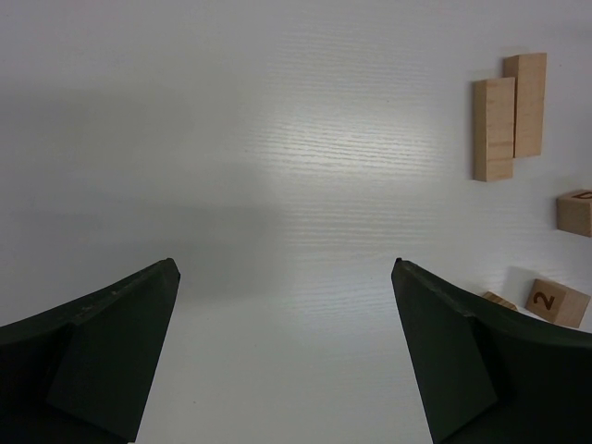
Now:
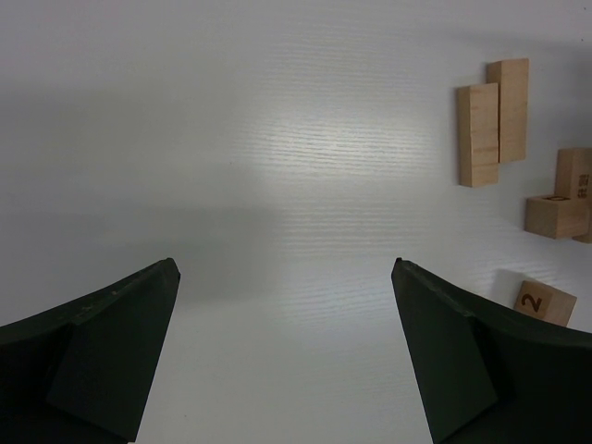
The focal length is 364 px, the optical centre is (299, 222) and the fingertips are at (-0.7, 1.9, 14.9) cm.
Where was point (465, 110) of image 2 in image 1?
[481, 104]
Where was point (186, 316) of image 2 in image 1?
[190, 314]
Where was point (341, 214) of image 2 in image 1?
[352, 208]
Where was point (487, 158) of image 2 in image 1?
[503, 153]
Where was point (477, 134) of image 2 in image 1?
[493, 129]
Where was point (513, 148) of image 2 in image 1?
[529, 143]
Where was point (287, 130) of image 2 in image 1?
[297, 126]
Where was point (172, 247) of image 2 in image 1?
[178, 244]
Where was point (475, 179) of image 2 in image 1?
[490, 174]
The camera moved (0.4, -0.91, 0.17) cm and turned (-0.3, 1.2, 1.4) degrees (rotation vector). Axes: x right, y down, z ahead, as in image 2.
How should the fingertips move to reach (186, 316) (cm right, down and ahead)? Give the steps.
Match in image 1: (190, 314)
Lens distortion: small
Without the rotation = (190, 314) rotated by (0.3, -1.2, -1.4) degrees = (184, 315)
Parallax in x = 184 − 186 = -2 px, too small to triangulate
Estimated depth ≈ 25.6 cm
Right of the camera = (x − centre x) × depth ÷ focal length = (186 − 299) × 25.6 ÷ 364 = -7.9 cm
Down from the camera = (y − centre y) × depth ÷ focal length = (316 − 222) × 25.6 ÷ 364 = 6.6 cm
From the fingertips = (right, down, depth) − fingertips = (-7.9, 6.6, 25.6) − (-0.7, 1.9, 14.9) = (-7.2, 4.7, 10.7) cm
Between the fingers? no
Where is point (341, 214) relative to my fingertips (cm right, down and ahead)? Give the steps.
Match in image 1: (352, 208)
Lens distortion: small
Without the rotation = (352, 208) rotated by (0.3, -1.2, -1.4) degrees = (344, 205)
Parallax in y = 205 − 214 = -9 px, too small to triangulate
Estimated depth ≈ 26.9 cm
Right of the camera = (x − centre x) × depth ÷ focal length = (341 − 299) × 26.9 ÷ 364 = 3.1 cm
Down from the camera = (y − centre y) × depth ÷ focal length = (214 − 222) × 26.9 ÷ 364 = -0.6 cm
From the fingertips = (right, down, depth) − fingertips = (3.1, -0.6, 26.9) − (-0.7, 1.9, 14.9) = (3.8, -2.5, 12.0) cm
Between the fingers? no
